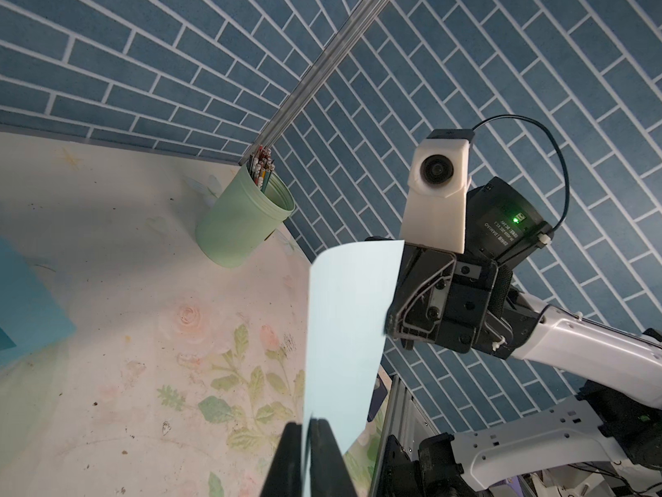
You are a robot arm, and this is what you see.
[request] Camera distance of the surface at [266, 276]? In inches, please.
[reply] It's 23 in away.
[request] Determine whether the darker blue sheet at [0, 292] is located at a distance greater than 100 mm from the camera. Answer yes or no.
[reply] Yes.
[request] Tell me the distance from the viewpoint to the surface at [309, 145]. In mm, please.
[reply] Around 767 mm.
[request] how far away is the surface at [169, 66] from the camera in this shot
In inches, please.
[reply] Estimated at 18 in.
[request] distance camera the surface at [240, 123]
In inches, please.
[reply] Its depth is about 27 in.
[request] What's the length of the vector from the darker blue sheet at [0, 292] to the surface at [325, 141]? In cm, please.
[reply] 67 cm or so.
